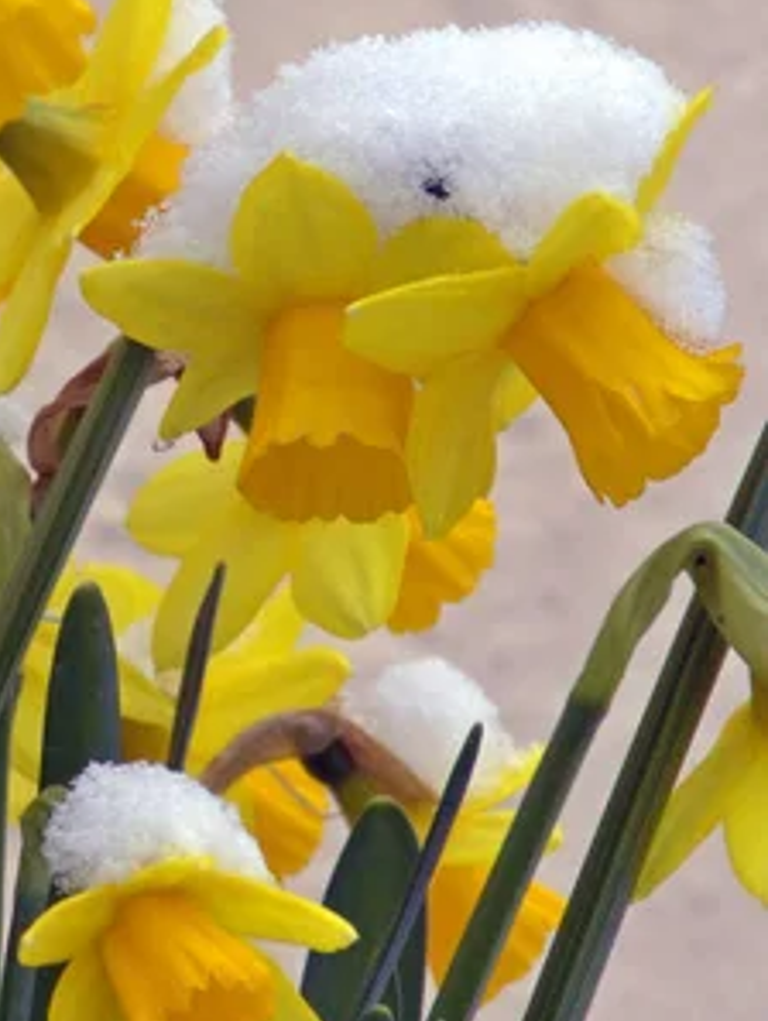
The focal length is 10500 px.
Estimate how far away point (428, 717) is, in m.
1.488
